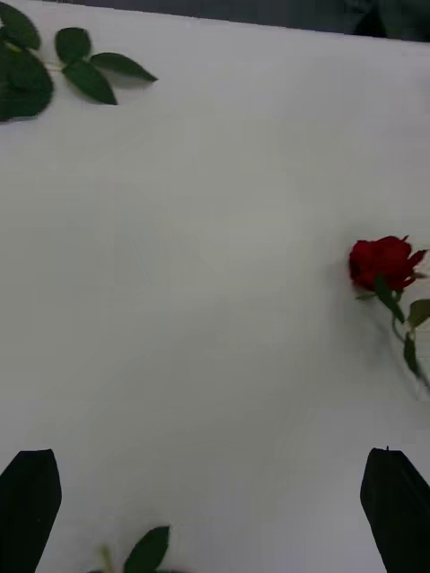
<question>What's the camera-distance offset of the spot at pixel [236, 245] beyond the spot at pixel [12, 256]?</question>
<answer>10.1 cm</answer>
<question>What's the camera-distance offset of the spot at pixel [409, 434] beyond the spot at pixel [241, 442]?</question>
<answer>9.7 cm</answer>
<question>I'm wondering how far the spot at pixel [236, 245] is from the spot at pixel [241, 442].</question>
<answer>20.2 cm</answer>
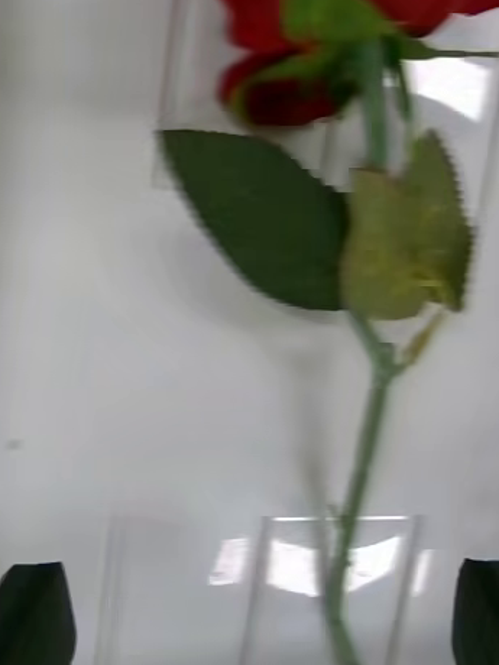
<question>What's the camera-distance offset of the spot at pixel [211, 417] beyond the spot at pixel [243, 90]?</question>
<answer>3.7 cm</answer>
<question>What's the camera-distance offset of the spot at pixel [106, 187] beyond the spot at pixel [469, 638]?</question>
<answer>5.6 cm</answer>
<question>I'm wondering how far the spot at pixel [311, 214] is from the spot at pixel [211, 417].</question>
<answer>7.2 cm</answer>
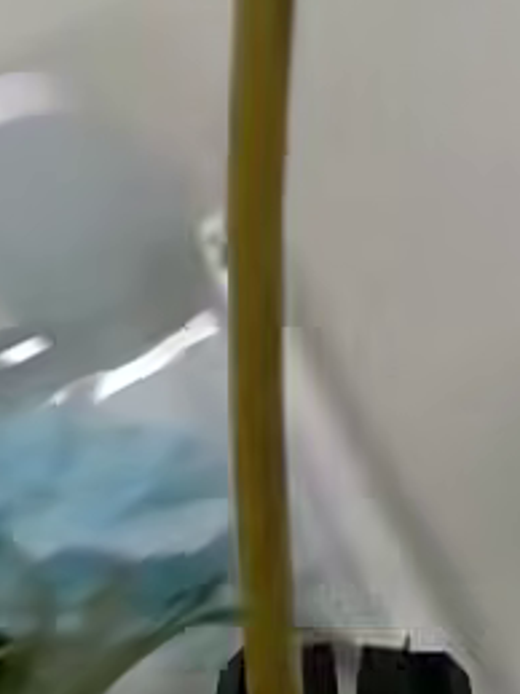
<question>What's the camera-distance offset of the spot at pixel [443, 46] beyond the spot at pixel [84, 614]?</question>
<answer>8.9 cm</answer>
<question>I'm wondering how far the spot at pixel [73, 580] is from the spot at pixel [97, 467].</question>
<answer>3.0 cm</answer>
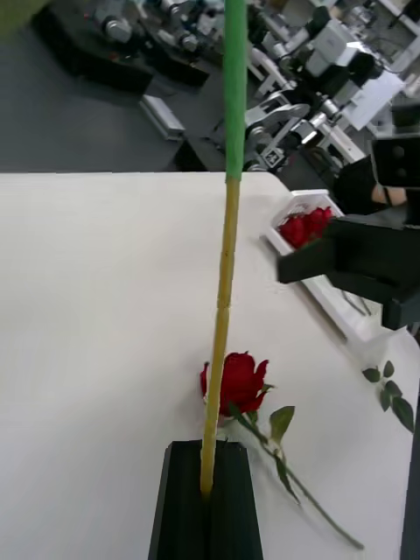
<question>What's the camera-distance offset of the spot at pixel [142, 233] beyond the spot at pixel [186, 363]?</question>
<answer>9.9 cm</answer>
<question>I'm wondering how far the spot at pixel [401, 374] is from the spot at pixel [186, 283].</question>
<answer>60.3 cm</answer>
